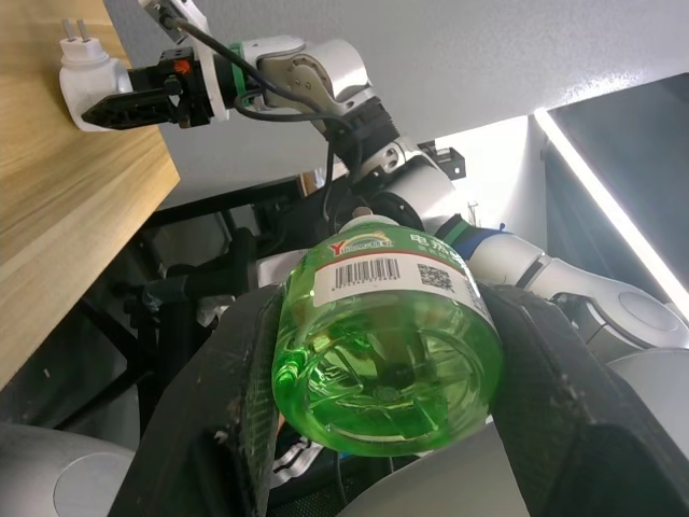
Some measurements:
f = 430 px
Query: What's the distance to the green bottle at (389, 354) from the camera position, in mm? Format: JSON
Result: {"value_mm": 75}
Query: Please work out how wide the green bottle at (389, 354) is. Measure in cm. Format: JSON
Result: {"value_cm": 4.0}
